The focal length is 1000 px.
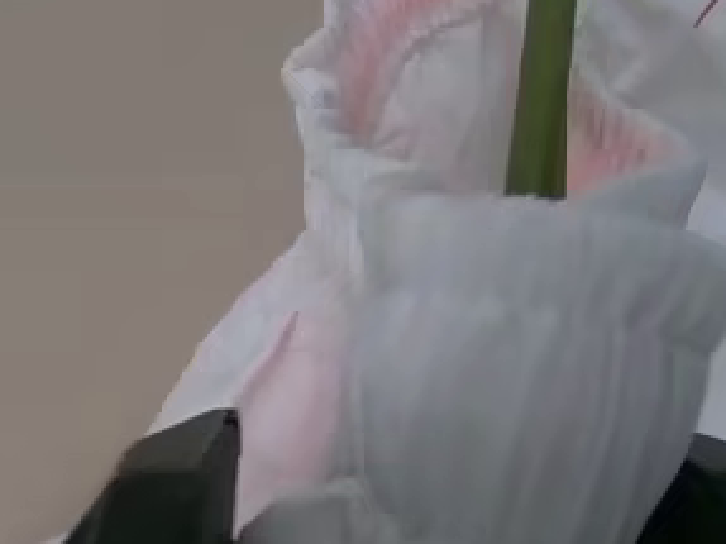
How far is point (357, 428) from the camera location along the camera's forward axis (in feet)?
0.254

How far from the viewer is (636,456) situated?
7.4 cm

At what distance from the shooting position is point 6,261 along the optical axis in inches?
11.19

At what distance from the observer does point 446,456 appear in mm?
74

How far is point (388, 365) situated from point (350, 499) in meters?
0.012

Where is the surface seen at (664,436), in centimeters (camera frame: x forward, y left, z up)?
(7.5, -2.3, -1.2)

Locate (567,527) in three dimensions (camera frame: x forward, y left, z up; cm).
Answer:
(7.4, -1.6, -1.9)

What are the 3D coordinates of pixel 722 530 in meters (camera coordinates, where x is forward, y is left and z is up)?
(0.069, -0.025, -0.018)

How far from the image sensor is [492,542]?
0.245ft

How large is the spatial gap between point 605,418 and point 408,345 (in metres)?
0.016

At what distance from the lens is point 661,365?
0.247 feet

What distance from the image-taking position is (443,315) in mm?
76

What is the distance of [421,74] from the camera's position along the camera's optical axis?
0.423ft

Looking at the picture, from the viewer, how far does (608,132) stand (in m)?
0.111
